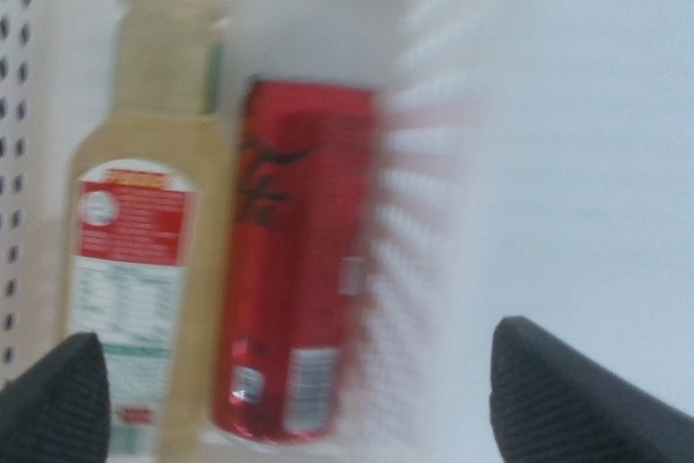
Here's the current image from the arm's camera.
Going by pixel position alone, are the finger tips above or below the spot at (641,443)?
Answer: Above.
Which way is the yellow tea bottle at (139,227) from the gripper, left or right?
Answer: Left.
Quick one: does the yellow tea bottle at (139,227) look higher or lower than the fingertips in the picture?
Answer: Higher.
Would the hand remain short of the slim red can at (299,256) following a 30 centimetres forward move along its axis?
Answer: No.
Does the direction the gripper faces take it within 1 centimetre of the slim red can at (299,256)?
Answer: No.
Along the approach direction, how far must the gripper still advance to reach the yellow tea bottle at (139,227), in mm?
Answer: 103 millimetres.
